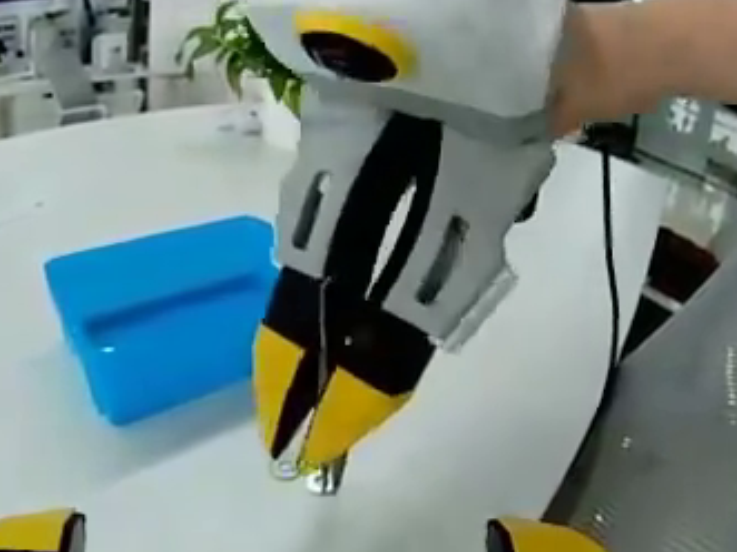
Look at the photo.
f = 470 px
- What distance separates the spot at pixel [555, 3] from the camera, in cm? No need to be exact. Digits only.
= 9
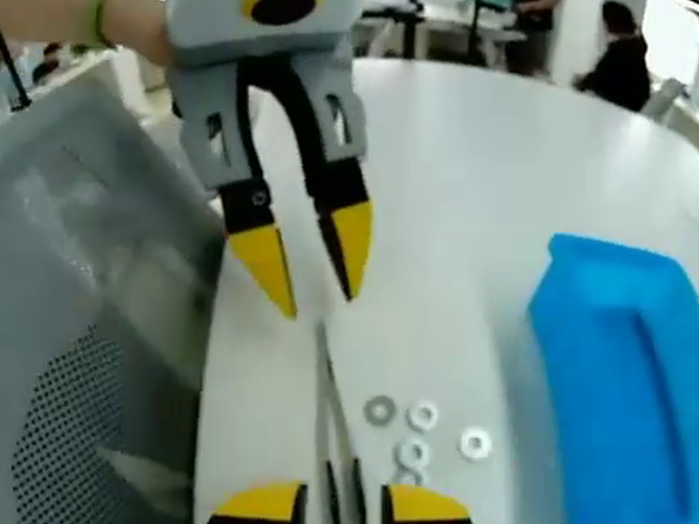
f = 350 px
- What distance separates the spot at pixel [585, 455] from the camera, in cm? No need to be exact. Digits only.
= 11
